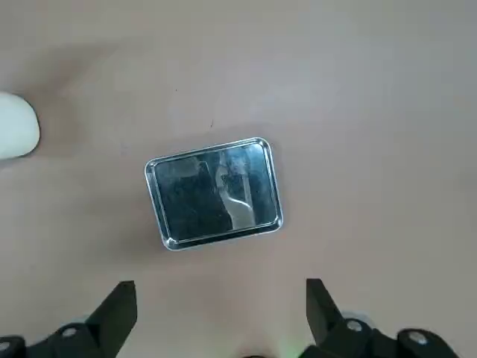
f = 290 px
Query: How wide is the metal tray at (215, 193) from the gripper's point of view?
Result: 26.9 cm
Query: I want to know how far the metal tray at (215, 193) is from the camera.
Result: 61.5 cm
